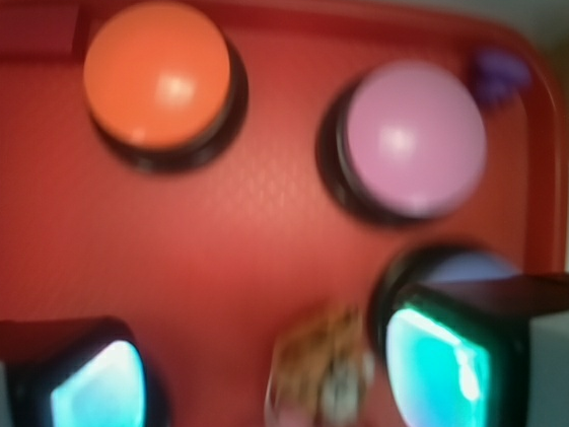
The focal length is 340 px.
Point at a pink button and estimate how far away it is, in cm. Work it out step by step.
Location: (414, 123)
Opposite edges: (415, 61), (415, 217)
Apparent span = 217 - 61 = 156 px
Physical span ≈ 7.5 cm
Distance from the camera = focal length · physical span / apparent span = 340 · 7.5 / 156 = 16.3 cm
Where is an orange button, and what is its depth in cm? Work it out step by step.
Location: (157, 65)
Opposite edges: (84, 75), (229, 75)
Apparent span = 229 - 84 = 145 px
Physical span ≈ 6.7 cm
Distance from the camera = focal length · physical span / apparent span = 340 · 6.7 / 145 = 15.7 cm
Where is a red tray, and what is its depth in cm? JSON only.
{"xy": [211, 257], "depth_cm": 17.6}
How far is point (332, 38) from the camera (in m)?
0.185
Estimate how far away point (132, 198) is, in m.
0.176
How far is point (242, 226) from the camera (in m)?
0.178
